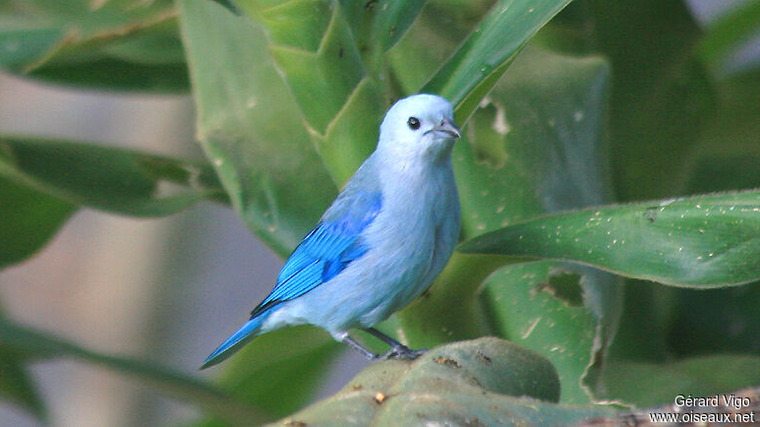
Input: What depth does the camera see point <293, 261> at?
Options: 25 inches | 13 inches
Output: 25 inches
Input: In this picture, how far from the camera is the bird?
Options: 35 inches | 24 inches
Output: 24 inches
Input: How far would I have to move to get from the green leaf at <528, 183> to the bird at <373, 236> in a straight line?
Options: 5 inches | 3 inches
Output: 5 inches
